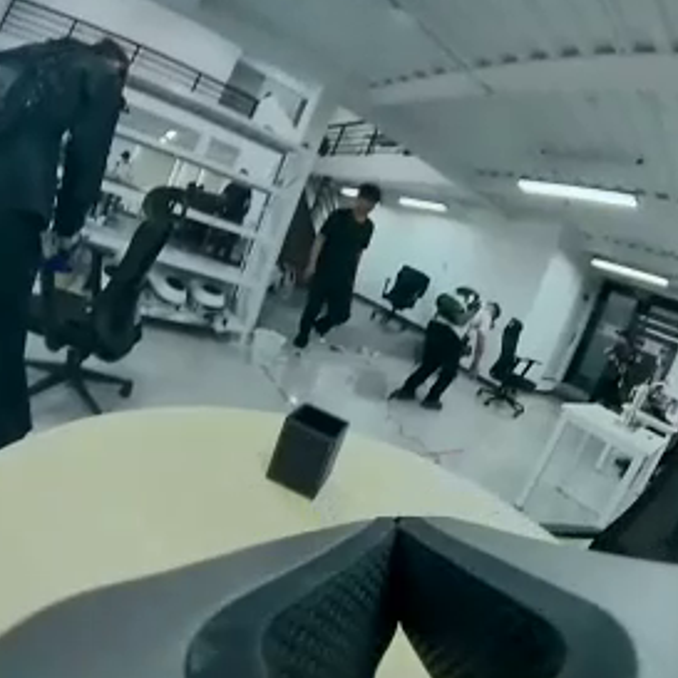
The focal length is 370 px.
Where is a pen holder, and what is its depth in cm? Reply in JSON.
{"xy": [309, 448], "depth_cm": 54.9}
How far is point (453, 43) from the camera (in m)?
2.342
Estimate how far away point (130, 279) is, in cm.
139.3
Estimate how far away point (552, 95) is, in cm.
247.8
